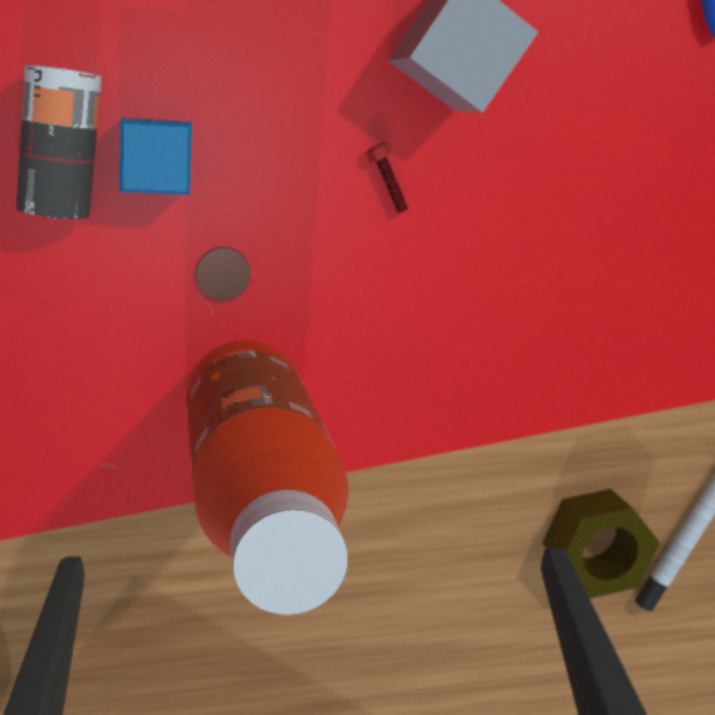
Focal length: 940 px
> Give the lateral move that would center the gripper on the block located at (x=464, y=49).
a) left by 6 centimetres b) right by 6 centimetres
b)
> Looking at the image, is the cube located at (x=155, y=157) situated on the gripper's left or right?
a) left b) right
a)
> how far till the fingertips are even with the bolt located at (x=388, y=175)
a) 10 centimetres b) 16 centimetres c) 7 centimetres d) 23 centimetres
d)
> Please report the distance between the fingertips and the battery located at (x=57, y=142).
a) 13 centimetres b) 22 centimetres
b)
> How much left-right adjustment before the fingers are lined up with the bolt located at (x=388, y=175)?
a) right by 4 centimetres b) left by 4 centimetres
a)
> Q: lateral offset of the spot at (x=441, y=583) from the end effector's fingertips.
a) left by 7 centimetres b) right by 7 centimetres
b)
